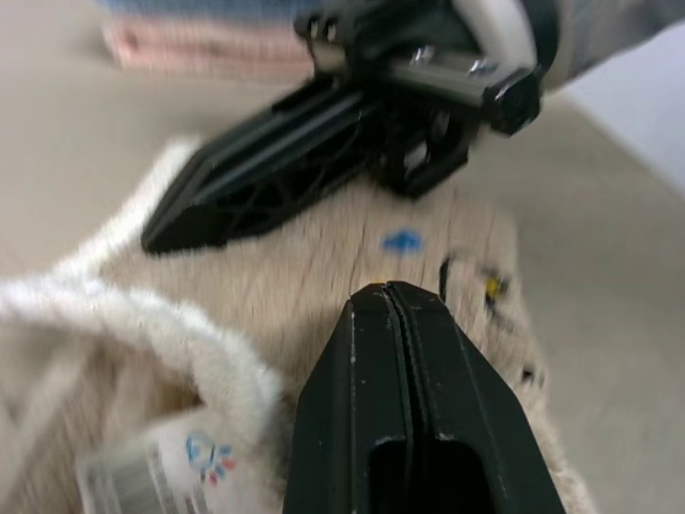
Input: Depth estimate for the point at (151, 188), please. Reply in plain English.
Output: Relative to the camera, the point at (151, 188) sits at a depth of 0.157 m.
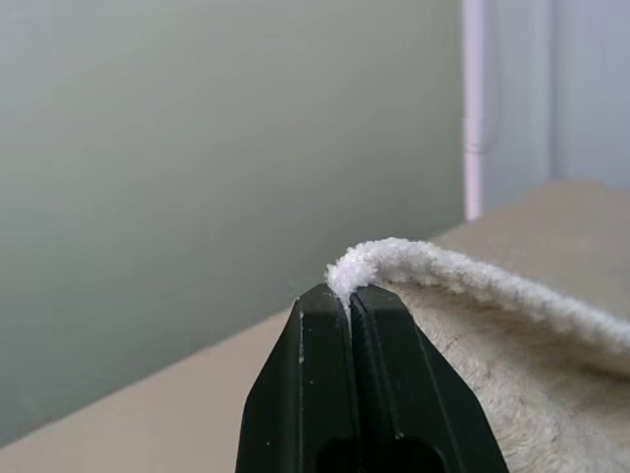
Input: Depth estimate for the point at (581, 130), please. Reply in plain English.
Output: Relative to the camera, the point at (581, 130) sits at a depth of 0.894 m.
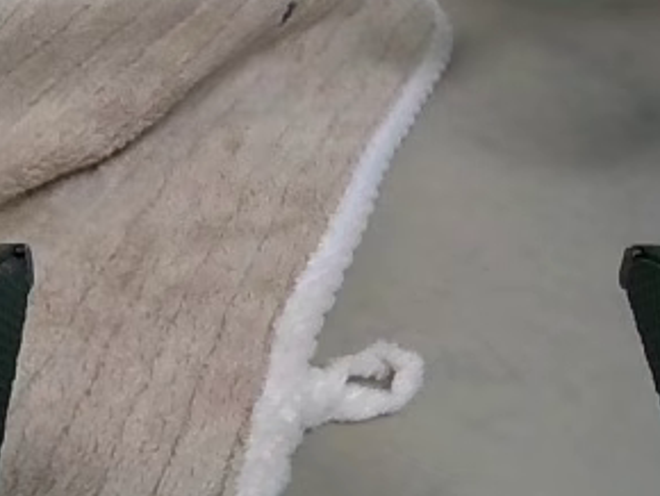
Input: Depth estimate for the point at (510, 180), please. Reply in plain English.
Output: Relative to the camera, the point at (510, 180) sits at a depth of 0.283 m.
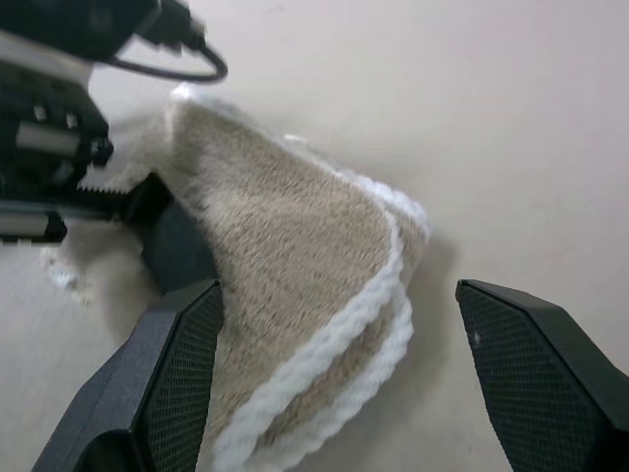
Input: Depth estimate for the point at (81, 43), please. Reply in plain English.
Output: Relative to the camera, the point at (81, 43) sits at a depth of 0.146 m.
